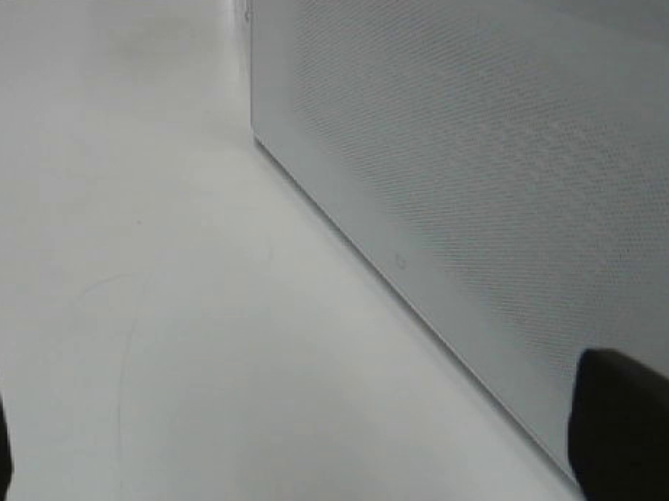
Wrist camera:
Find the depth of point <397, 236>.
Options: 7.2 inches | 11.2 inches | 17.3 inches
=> 17.3 inches
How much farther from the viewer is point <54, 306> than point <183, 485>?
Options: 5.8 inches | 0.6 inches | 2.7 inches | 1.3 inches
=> 2.7 inches
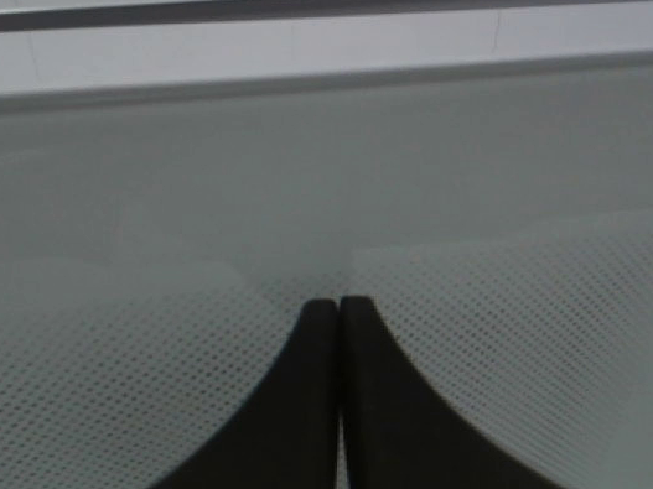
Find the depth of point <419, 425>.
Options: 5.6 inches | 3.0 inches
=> 3.0 inches
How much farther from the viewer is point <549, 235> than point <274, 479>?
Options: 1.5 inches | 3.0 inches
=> 3.0 inches
